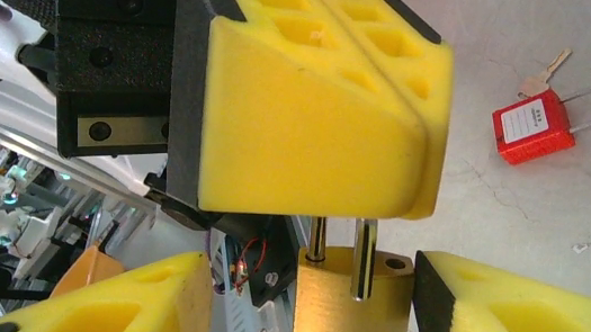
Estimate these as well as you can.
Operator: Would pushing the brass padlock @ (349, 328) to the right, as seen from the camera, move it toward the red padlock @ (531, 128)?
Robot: yes
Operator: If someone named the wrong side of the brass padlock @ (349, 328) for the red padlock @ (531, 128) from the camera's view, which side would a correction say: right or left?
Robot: right
